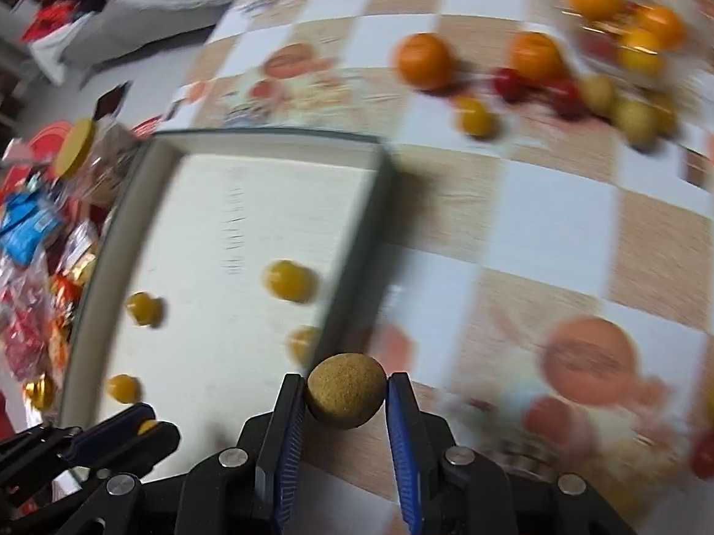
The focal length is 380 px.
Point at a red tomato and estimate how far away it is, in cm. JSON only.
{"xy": [511, 86], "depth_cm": 17.8}
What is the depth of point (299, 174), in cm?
22.9
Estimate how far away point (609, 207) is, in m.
0.155
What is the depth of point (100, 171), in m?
0.471
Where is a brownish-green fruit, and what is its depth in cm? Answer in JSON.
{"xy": [347, 386], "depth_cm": 11.5}
